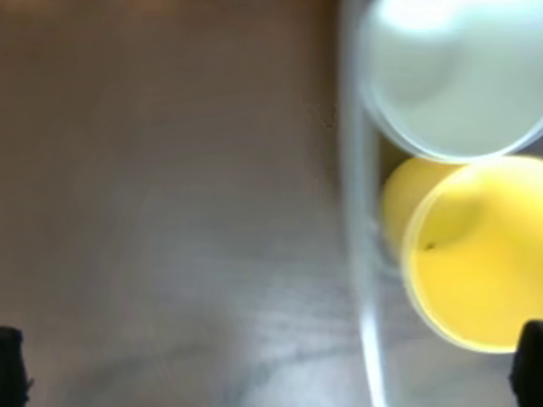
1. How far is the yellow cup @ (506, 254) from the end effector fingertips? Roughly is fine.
Around 17 cm to the yellow cup @ (506, 254).
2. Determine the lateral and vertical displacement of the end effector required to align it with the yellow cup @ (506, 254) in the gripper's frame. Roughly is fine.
Go 11 cm right and 6 cm down.
